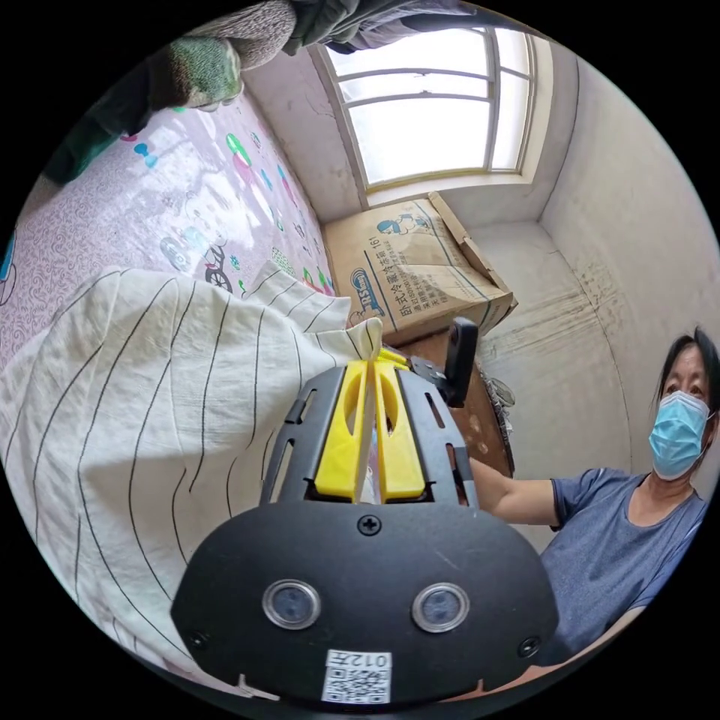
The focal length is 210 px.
From the viewpoint of this shot, is the surface at (371, 308) under 640 mm away? Answer: nope
What is the distance between the camera and the surface at (519, 350)? Answer: 1564 mm
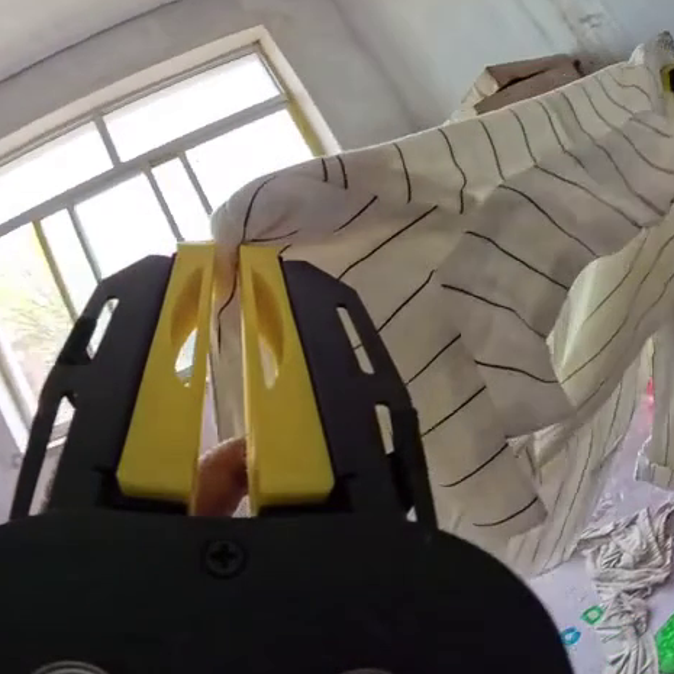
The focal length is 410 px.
From the viewpoint of this shot, is the surface at (135, 568) under 28 mm away? Answer: nope
What is the distance between the camera and the surface at (497, 81)? Answer: 1297 mm
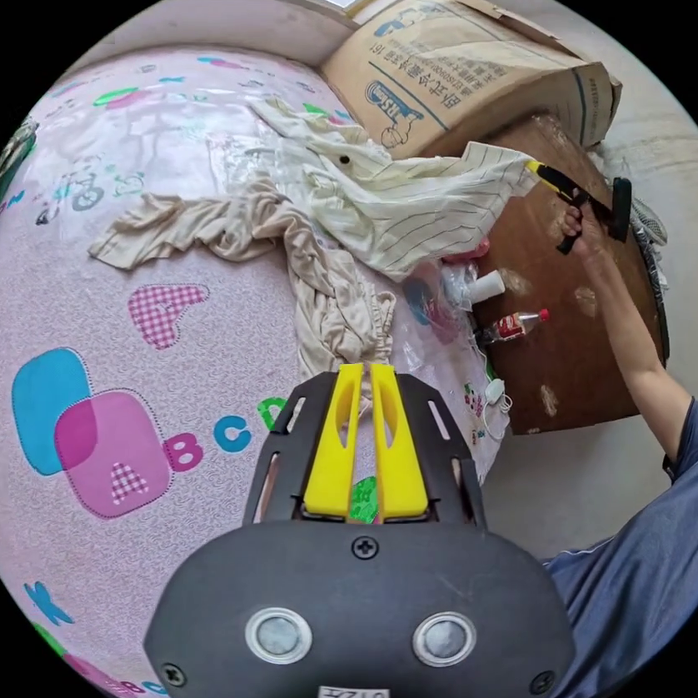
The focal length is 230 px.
From the viewpoint of this shot, is the surface at (232, 514) under 500 mm away? Answer: yep
What is the distance between the camera and the surface at (307, 433)? Answer: 81 mm
